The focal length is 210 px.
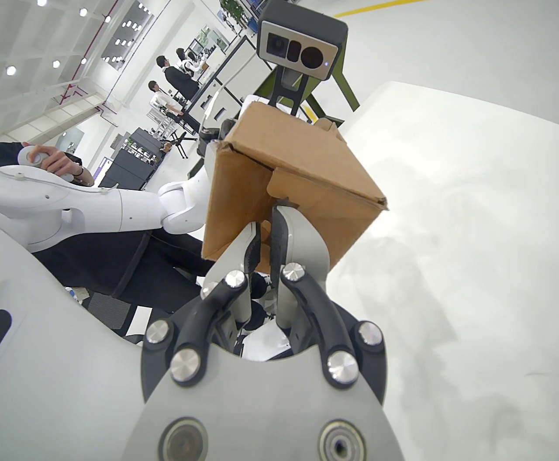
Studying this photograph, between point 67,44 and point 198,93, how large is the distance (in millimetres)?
4914

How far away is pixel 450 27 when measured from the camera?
121.7cm

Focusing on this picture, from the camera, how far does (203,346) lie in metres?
0.062

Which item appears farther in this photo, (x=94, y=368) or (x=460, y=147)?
(x=460, y=147)

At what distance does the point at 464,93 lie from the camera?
3.257 ft

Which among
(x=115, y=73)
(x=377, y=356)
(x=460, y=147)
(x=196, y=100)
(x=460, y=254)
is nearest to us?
(x=377, y=356)

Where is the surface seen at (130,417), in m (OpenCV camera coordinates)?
(-0.191, 0.269, 0.256)

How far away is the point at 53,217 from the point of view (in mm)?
338

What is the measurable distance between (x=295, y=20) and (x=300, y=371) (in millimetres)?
224

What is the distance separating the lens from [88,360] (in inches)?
9.63

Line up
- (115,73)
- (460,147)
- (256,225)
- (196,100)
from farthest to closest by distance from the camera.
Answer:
(115,73)
(196,100)
(460,147)
(256,225)

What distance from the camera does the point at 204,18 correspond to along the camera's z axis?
437.5 cm

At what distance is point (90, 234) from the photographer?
0.592 meters

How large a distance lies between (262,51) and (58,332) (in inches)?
14.58

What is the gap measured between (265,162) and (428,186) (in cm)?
40.0

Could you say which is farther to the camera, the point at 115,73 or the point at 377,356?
the point at 115,73

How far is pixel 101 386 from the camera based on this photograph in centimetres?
24.4

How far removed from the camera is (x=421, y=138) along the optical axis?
1.410 feet

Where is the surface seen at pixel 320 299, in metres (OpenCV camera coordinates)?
(0.017, 0.029, 0.074)

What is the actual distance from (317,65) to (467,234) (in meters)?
0.336

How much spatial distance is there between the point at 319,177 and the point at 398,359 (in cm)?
34.4

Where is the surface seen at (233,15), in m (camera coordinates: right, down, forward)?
(-0.768, -3.995, 3.955)
